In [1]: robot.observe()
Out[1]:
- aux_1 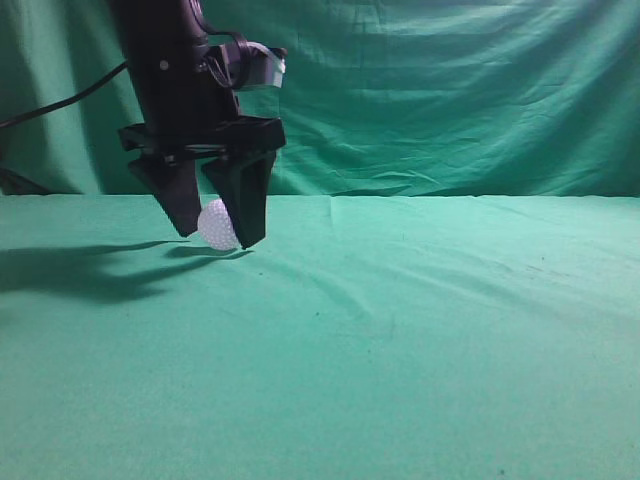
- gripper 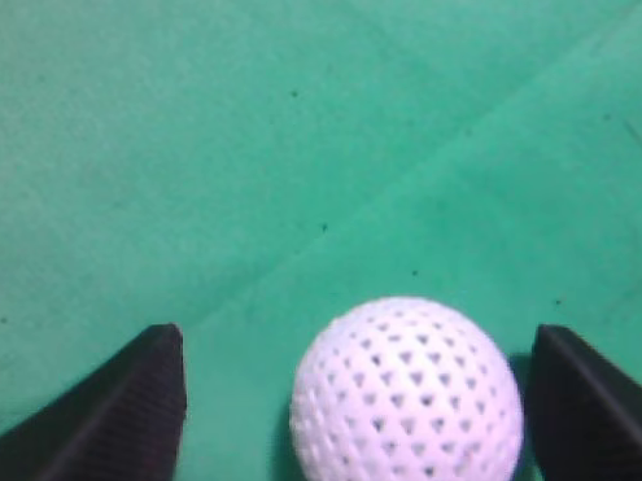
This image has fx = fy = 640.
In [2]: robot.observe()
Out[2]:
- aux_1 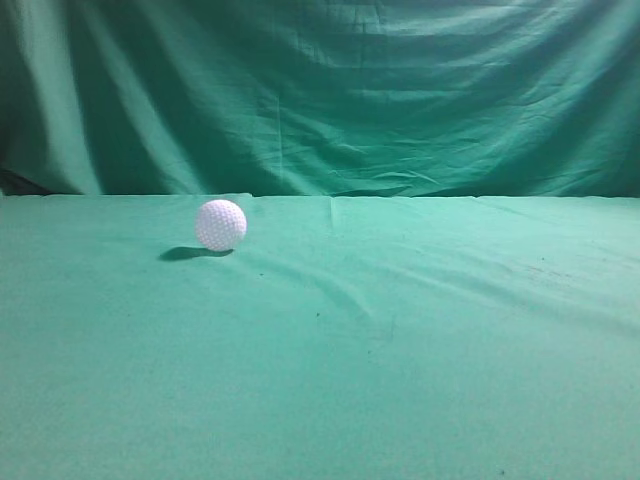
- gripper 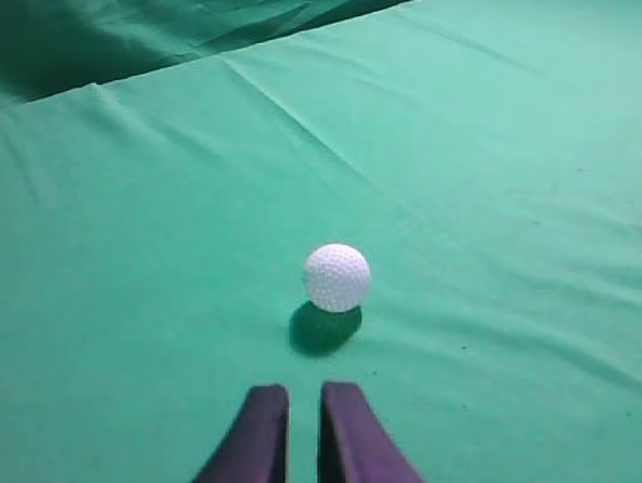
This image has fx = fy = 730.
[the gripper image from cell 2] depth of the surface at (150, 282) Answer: 18.1 inches
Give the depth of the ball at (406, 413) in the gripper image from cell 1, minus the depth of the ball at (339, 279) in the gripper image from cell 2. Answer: -12.2 inches
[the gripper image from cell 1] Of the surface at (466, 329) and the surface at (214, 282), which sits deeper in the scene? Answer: the surface at (214, 282)
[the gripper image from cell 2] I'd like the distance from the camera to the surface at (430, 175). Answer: 21.6 inches
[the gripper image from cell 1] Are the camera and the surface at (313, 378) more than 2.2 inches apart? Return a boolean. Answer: true
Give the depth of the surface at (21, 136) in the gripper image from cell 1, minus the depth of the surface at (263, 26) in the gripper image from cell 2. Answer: -26.3 inches
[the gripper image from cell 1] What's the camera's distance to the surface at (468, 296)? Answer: 5.3 inches
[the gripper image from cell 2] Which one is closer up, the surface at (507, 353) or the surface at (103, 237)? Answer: the surface at (507, 353)
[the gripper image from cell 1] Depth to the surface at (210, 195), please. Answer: 5.3 inches
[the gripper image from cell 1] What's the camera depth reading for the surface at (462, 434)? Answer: 3.9 inches
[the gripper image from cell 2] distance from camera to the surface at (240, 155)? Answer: 23.0 inches
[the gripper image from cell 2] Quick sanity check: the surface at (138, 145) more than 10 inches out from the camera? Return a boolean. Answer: true
